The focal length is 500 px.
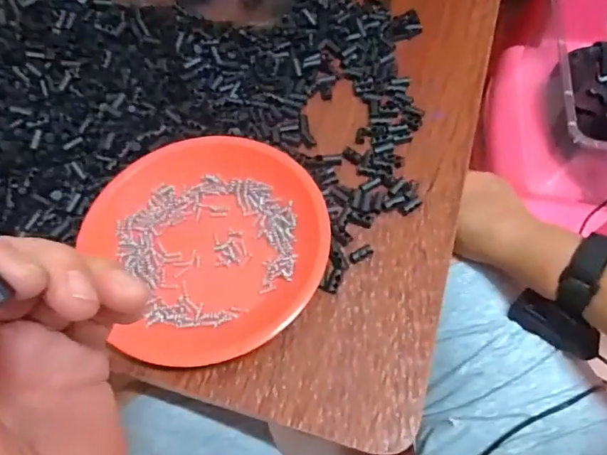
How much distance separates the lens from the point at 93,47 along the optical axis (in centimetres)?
48.4

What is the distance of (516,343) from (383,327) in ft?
0.455

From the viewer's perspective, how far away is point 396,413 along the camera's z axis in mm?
345

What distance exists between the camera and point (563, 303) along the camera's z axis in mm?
402

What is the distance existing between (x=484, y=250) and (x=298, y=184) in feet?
0.576

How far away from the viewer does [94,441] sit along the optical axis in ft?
0.596

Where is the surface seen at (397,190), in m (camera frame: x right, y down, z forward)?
(0.079, -0.031, 0.422)

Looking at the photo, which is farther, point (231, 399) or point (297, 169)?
point (297, 169)

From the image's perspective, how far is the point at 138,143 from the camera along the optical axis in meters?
0.447

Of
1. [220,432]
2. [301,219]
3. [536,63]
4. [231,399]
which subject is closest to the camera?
[231,399]

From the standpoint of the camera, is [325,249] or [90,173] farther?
[90,173]

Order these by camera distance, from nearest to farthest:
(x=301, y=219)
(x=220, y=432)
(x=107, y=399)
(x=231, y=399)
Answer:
1. (x=107, y=399)
2. (x=231, y=399)
3. (x=301, y=219)
4. (x=220, y=432)

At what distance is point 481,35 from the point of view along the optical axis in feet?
1.671

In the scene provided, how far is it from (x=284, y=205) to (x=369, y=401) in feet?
0.555

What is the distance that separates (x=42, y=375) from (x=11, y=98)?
345 millimetres

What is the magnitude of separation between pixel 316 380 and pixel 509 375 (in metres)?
0.178

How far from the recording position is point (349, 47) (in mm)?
504

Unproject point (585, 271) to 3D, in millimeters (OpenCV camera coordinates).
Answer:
(217, 34, 383)

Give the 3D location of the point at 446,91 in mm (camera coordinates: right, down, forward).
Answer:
(137, -130, 477)

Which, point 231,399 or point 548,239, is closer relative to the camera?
point 231,399

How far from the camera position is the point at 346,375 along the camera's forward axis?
35.9 cm

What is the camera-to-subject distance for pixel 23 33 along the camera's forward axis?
0.464 m

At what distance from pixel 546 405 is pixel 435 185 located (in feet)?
0.666
